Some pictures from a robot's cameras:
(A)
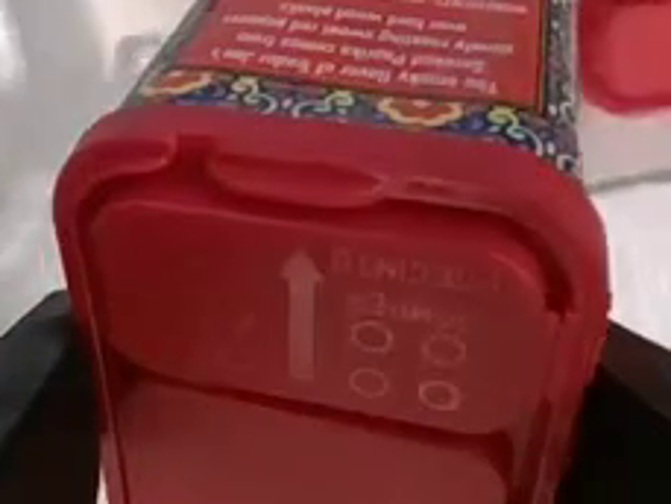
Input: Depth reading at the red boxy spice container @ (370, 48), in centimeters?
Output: 9.4 cm.
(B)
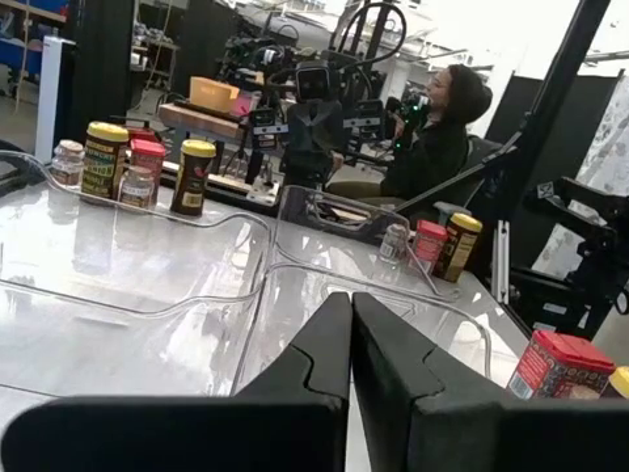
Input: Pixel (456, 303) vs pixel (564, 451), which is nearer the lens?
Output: Pixel (564, 451).
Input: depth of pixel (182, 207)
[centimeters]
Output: 66.7 cm.
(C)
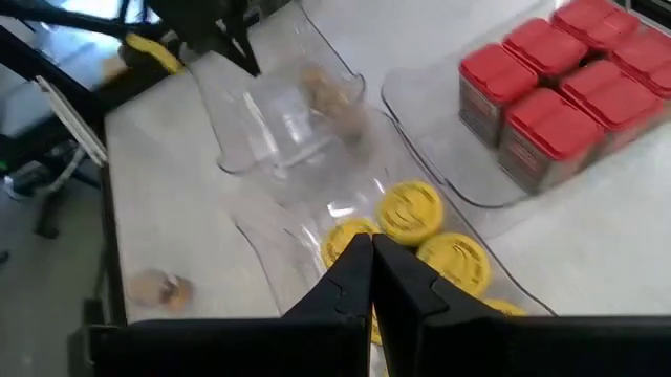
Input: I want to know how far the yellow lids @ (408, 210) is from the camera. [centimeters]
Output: 26.0 cm.
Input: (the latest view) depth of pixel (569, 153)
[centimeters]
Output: 27.1 cm.
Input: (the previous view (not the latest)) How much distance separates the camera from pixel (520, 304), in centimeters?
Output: 84.9 cm.
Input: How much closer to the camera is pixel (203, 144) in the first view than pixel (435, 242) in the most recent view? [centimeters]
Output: 16.4 cm.
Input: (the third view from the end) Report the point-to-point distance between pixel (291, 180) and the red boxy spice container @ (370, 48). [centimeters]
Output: 2.2 cm.
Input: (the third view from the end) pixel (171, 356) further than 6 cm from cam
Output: Yes.
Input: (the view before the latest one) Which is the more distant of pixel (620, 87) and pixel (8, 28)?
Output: Pixel (8, 28).
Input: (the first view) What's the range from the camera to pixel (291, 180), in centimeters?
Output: 7.8 cm.
